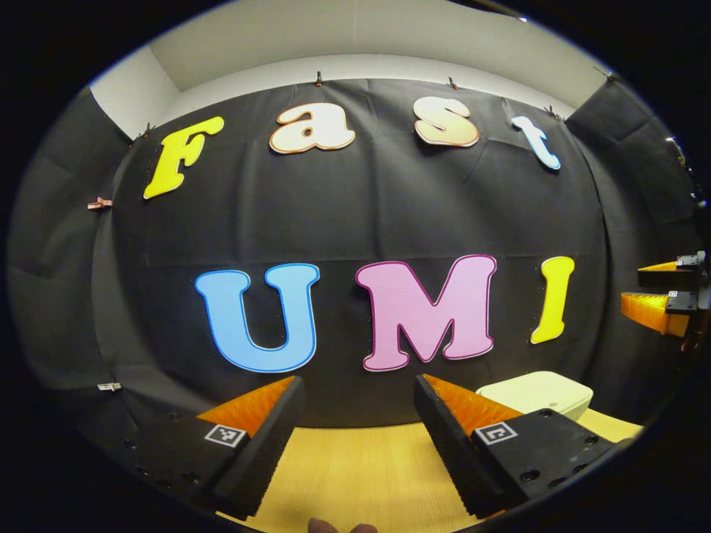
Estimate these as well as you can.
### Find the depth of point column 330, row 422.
0.548 metres

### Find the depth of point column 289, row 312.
0.492 metres

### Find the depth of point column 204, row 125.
0.511 metres

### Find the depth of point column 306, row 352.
0.494 metres

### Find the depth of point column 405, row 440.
0.504 metres

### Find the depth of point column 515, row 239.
0.515 metres

